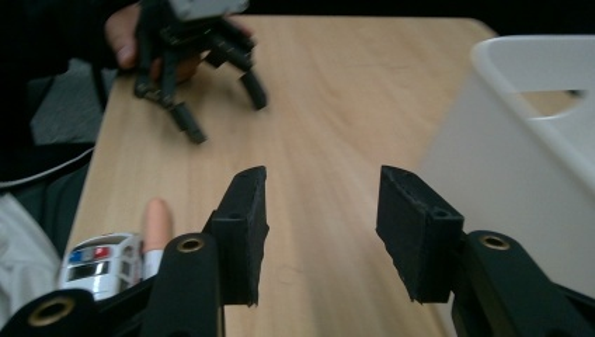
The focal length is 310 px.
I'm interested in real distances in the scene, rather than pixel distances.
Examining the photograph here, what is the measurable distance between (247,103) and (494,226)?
10.49 inches

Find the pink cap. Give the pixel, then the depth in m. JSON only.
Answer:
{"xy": [157, 223], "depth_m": 0.219}

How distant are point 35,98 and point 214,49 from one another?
1.279m

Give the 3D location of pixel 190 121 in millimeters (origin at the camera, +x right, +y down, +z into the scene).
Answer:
(-94, -42, 269)

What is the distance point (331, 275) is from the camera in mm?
224

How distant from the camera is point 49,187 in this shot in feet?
1.053

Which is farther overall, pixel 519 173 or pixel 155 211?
pixel 155 211

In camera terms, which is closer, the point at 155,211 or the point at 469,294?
the point at 469,294

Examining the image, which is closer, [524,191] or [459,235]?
[459,235]

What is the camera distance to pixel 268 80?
374 mm

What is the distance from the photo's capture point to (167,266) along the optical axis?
6.1 cm

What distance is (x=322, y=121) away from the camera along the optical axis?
33.5cm

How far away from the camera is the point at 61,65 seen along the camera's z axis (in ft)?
1.156

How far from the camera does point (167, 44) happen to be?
266 mm

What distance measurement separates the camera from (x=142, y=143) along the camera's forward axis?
286 mm

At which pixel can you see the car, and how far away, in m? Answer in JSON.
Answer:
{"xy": [103, 264], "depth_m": 0.174}

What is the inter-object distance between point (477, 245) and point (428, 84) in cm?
38.9

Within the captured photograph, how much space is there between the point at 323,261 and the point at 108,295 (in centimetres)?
13.9

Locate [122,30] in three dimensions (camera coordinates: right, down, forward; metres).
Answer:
(-0.158, -0.126, 0.276)
